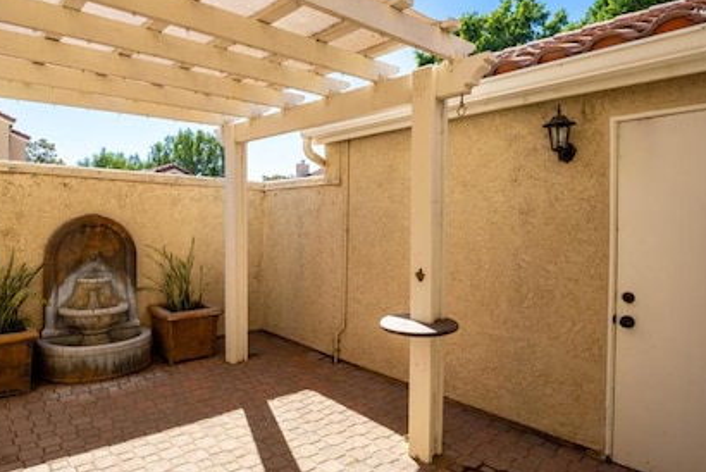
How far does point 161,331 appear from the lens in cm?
618

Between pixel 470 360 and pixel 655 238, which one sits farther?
pixel 470 360

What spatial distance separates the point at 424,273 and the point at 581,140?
1814mm

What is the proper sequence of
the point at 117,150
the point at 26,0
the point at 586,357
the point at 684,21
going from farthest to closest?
the point at 117,150
the point at 586,357
the point at 684,21
the point at 26,0

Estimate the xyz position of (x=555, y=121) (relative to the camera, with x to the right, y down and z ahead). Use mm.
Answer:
(1703, -994, 4028)

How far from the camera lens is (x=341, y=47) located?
151 inches

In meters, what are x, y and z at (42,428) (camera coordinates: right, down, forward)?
(-2.95, 1.81, 4.01)

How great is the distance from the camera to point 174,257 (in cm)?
686

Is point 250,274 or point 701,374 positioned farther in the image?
point 250,274

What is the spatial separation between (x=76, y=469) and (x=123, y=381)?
197 cm

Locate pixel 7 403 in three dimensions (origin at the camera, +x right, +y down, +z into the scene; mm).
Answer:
(-3691, 1786, 4465)

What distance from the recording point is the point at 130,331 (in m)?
6.09

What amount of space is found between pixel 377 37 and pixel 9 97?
400 cm

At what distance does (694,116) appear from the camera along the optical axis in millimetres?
3591

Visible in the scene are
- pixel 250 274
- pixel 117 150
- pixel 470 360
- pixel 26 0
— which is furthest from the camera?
pixel 117 150

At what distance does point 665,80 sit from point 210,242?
20.2ft

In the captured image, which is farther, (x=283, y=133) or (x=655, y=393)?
(x=283, y=133)

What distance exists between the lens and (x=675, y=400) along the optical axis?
377 cm

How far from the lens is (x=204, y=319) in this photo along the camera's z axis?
6242 millimetres

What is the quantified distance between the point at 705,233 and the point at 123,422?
519 centimetres

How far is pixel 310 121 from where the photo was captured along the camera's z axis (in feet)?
15.9

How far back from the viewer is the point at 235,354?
6191mm

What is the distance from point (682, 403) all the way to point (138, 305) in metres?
6.33
